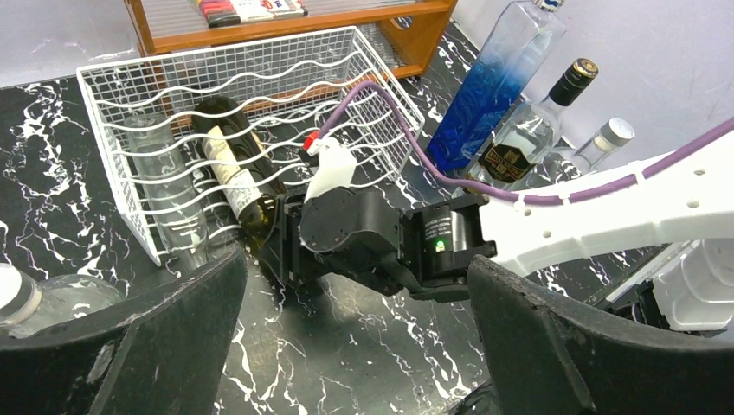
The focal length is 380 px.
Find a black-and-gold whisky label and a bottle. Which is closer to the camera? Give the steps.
Black-and-gold whisky label: pixel (503, 160), depth ≈ 50.7 cm
Bottle: pixel (528, 30), depth ≈ 43.3 cm
Comparison: 43.3 < 50.7
Answer: bottle
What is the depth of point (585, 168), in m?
0.489
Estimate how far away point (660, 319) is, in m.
0.458
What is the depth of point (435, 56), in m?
0.816
